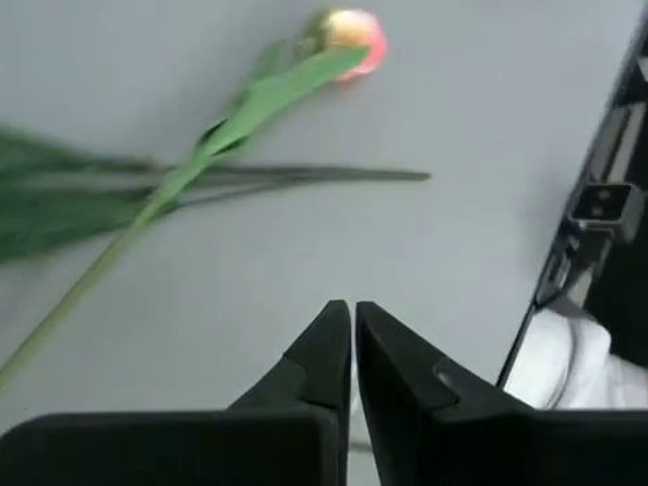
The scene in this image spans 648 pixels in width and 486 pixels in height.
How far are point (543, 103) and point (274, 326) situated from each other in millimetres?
307

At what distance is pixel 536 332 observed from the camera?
37.8 cm

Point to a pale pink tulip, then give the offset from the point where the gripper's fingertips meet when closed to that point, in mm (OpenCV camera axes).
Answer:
(347, 33), offset (4, -124, 108)

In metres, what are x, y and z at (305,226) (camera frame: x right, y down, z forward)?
(-0.010, -0.009, 0.241)

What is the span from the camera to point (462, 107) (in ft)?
1.03

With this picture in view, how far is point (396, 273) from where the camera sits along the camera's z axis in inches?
11.17

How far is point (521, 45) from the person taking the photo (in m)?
0.35

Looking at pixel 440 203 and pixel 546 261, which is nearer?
pixel 440 203

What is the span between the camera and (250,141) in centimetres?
21.9

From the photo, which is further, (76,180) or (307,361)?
(76,180)

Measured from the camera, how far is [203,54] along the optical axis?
0.20m

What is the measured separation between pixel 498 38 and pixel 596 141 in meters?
0.17

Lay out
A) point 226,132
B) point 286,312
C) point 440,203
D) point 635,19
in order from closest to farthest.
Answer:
point 226,132, point 286,312, point 440,203, point 635,19

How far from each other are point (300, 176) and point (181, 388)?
123 mm

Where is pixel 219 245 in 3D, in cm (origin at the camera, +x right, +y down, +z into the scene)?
(-5.1, 0.1, 21.2)

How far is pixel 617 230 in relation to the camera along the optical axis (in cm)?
35.7

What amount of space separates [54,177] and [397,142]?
0.19m

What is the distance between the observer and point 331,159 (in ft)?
0.82
